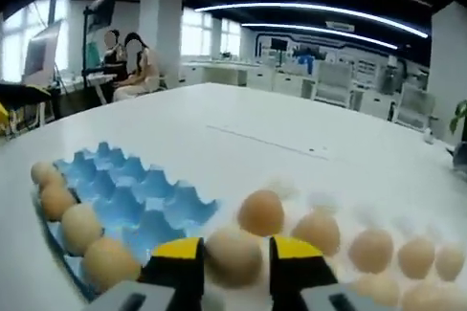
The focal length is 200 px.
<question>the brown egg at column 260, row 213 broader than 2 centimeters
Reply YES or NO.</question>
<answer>YES</answer>
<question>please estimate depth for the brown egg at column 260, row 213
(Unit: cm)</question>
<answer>About 15.5 centimeters</answer>
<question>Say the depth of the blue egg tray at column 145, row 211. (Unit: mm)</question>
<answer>About 156 millimeters</answer>
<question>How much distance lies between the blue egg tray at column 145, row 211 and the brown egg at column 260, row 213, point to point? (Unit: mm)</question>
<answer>About 99 millimeters</answer>
